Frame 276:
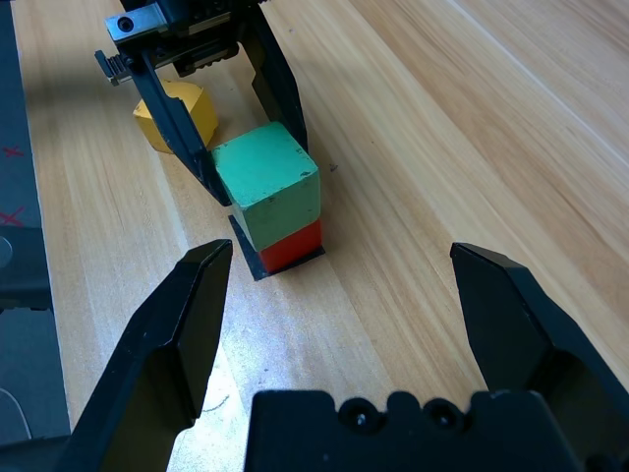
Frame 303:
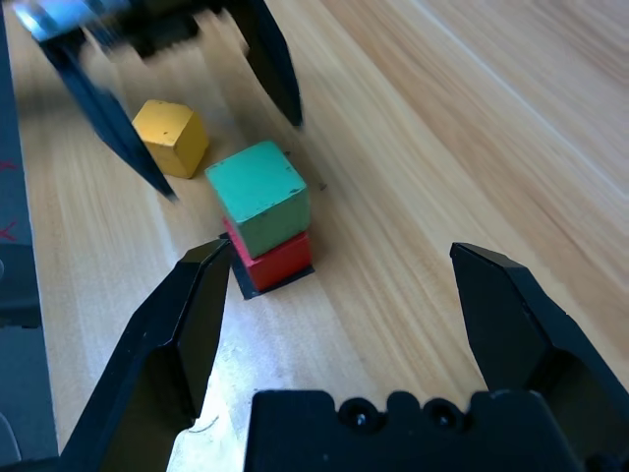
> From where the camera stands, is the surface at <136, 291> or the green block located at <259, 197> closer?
green block located at <259, 197>
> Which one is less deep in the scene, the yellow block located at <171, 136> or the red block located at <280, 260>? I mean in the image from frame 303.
red block
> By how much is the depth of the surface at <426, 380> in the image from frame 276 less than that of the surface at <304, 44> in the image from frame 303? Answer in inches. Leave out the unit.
6.8
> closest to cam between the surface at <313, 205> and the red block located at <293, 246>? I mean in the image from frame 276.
surface at <313, 205>
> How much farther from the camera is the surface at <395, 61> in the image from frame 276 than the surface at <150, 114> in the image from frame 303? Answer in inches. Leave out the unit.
2.3
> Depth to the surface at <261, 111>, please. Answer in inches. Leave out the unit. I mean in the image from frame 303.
13.3
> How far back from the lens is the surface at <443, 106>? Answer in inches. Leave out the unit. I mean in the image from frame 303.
13.1
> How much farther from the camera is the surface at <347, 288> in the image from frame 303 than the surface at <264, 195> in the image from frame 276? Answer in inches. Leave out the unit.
3.1
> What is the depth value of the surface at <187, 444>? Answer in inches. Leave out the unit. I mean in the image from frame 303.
8.2
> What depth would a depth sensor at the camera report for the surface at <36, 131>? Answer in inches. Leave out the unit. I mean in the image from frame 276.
12.4
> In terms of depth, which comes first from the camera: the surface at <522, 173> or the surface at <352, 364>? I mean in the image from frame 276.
surface at <352, 364>
